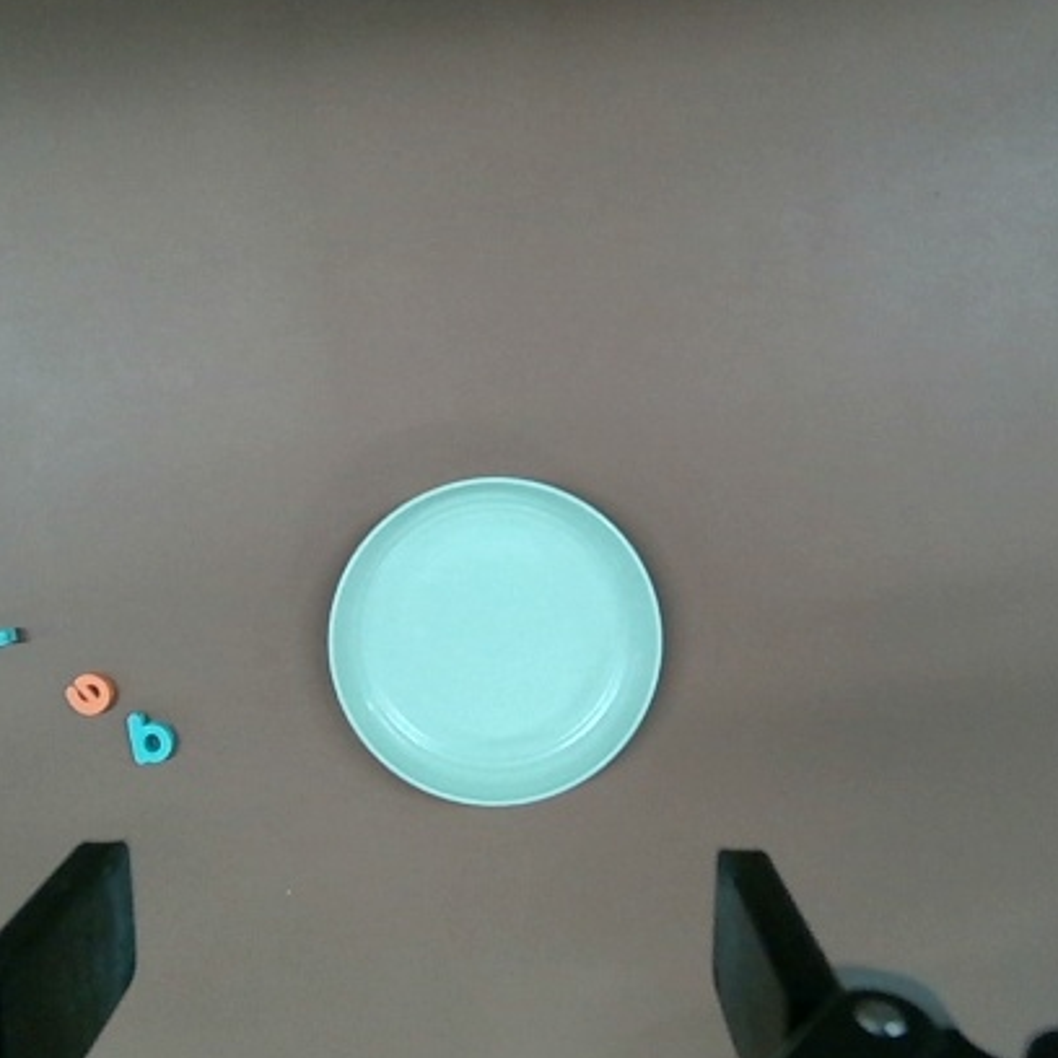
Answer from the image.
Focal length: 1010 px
1. From the camera, how far is the green plate?
A: 620 mm
B: 2528 mm
C: 1252 mm
A
2. From this photo, how wide is the green plate?
A: 198 mm
B: 21 mm
C: 94 mm
D: 45 mm
A
